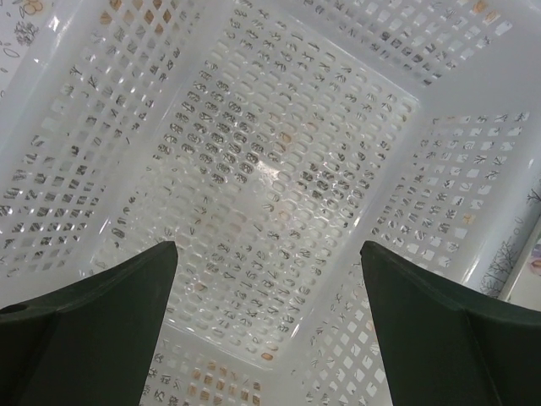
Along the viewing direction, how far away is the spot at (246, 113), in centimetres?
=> Roughly 27.4 centimetres from the viewpoint.
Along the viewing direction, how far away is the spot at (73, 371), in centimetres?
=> Roughly 7.4 centimetres from the viewpoint.
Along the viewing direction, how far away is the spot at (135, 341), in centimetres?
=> Roughly 10.7 centimetres from the viewpoint.
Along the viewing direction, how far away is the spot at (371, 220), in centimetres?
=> Roughly 29.0 centimetres from the viewpoint.
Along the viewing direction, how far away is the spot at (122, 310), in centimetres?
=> Roughly 9.7 centimetres from the viewpoint.
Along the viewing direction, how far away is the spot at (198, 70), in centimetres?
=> Roughly 26.6 centimetres from the viewpoint.
